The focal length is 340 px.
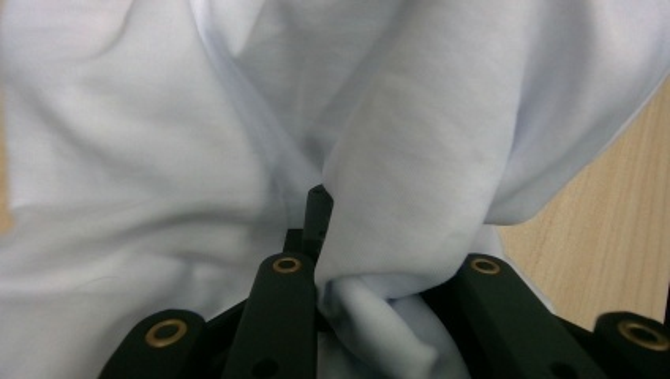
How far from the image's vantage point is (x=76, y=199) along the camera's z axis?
125mm

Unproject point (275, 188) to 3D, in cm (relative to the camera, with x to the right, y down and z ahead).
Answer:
(-2.3, 0.0, 13.4)

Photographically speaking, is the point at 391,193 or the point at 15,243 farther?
the point at 15,243

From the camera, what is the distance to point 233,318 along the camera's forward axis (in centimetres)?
7.0

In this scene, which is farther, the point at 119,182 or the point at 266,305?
the point at 119,182

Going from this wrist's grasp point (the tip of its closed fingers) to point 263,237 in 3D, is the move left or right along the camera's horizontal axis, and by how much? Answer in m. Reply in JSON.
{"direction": "left", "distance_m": 0.037}

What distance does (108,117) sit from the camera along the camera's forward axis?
0.13 metres

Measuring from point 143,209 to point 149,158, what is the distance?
20mm

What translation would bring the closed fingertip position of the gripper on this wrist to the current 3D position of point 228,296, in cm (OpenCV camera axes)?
(-4.6, 2.9, 0.3)

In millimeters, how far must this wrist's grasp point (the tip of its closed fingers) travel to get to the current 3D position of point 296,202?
31

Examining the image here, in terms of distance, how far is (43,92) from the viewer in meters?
0.14

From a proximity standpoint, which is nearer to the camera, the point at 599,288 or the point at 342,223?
the point at 342,223

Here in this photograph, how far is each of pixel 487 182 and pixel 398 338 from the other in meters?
0.03

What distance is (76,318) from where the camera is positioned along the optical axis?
0.11 metres

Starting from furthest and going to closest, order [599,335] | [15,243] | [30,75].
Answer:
[30,75] → [15,243] → [599,335]

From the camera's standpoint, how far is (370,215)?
70 millimetres

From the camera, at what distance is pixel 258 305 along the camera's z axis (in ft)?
0.21

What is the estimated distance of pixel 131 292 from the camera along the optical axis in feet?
0.37

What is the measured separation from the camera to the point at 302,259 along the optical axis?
80mm

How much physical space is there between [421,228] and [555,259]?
111mm

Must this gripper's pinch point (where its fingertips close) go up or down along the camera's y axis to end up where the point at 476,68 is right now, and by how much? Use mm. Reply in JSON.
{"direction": "up", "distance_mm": 28}

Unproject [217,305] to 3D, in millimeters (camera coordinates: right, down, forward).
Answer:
(-39, 39, 114)

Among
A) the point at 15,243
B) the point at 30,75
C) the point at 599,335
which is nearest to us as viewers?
the point at 599,335

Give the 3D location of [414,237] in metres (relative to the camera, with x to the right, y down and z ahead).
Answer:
(0.015, 0.009, 0.067)

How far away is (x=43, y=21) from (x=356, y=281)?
6.63 inches

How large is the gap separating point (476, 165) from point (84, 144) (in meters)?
0.14
